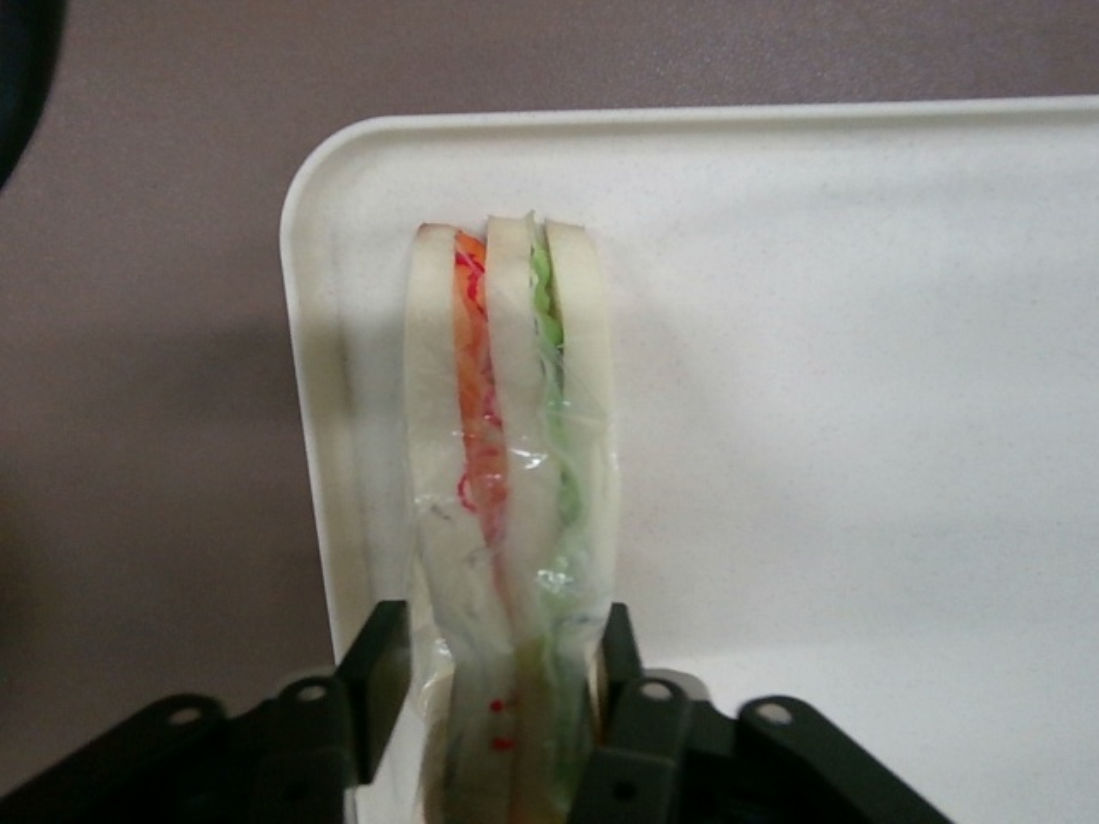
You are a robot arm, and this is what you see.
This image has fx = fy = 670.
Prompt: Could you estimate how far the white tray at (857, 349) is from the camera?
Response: around 19.6 centimeters

